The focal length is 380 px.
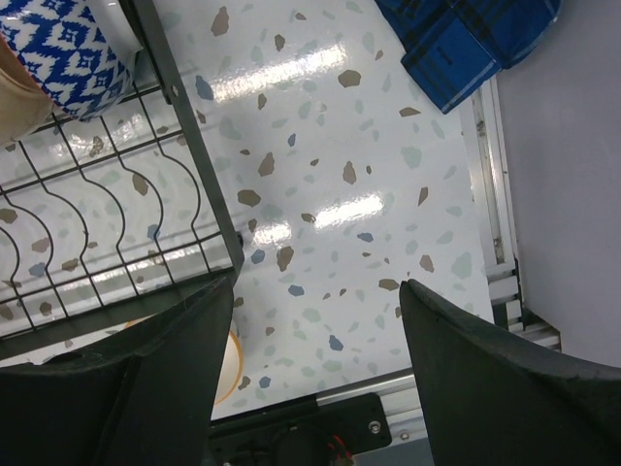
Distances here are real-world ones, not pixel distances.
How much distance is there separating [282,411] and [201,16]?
392mm

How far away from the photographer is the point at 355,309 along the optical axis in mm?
390

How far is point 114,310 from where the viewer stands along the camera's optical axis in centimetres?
35.0

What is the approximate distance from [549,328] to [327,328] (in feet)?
0.803

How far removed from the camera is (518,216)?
1.291ft

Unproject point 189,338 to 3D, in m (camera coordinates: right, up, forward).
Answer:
(-0.034, -0.026, 0.100)

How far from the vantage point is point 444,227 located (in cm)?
36.7

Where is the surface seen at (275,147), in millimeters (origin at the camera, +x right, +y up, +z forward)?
(-38, 81, 337)

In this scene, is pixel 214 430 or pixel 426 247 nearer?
pixel 426 247

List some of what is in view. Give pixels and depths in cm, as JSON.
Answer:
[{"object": "blue-and-white patterned bowl", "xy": [58, 49], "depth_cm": 20.8}]

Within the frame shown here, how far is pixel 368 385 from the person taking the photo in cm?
41.9

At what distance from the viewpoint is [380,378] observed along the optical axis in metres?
0.417

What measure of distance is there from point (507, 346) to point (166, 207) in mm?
327

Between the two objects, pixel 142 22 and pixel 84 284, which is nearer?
pixel 142 22

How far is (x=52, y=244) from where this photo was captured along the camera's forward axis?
355mm

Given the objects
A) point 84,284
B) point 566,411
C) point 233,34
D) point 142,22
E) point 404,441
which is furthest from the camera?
point 404,441

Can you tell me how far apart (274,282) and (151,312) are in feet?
0.374

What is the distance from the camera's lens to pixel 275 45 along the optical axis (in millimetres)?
311
